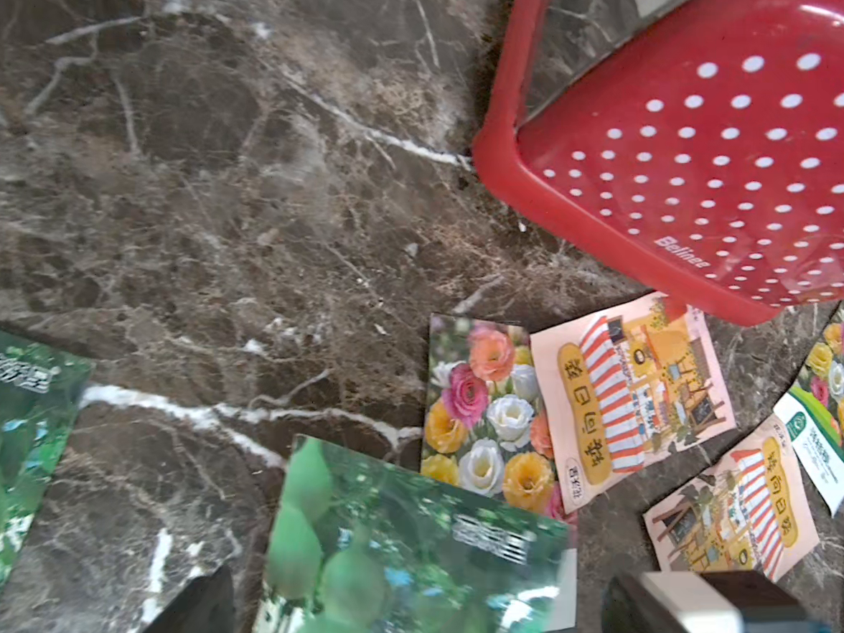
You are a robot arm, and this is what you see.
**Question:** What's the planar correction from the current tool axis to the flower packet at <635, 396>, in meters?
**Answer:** It's 0.159 meters right and 0.107 meters down in the gripper's frame.

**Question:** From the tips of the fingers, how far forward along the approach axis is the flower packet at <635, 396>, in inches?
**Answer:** 8.8 inches forward.

